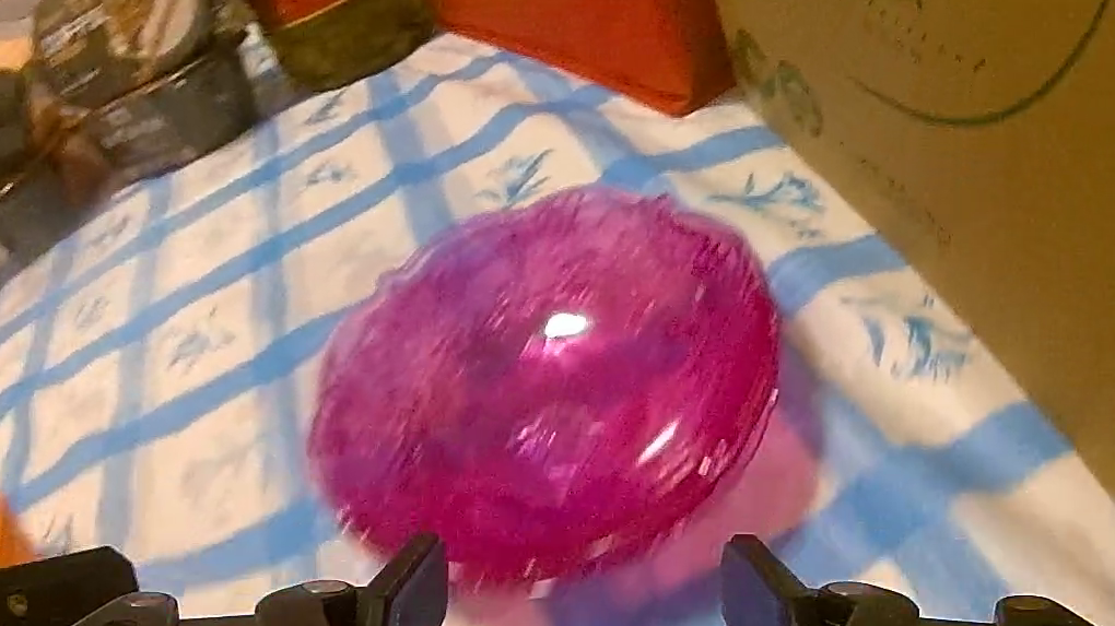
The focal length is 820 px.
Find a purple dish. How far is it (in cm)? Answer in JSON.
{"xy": [564, 371], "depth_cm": 35.6}
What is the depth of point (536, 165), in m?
0.478
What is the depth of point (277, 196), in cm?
56.5
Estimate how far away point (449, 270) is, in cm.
36.7
